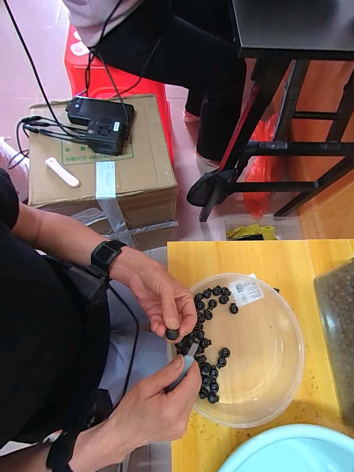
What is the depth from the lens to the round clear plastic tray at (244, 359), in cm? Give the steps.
Edge pixels: (235, 273), (235, 428)
Physical span parallel to the image plane ≈ 27.1 cm
Span in pixels = 428 - 273 = 155 px
Focal length ≈ 230 px
Distance = focal length * physical span / span in pixels = 230 * 27.1 / 155 = 40.2 cm
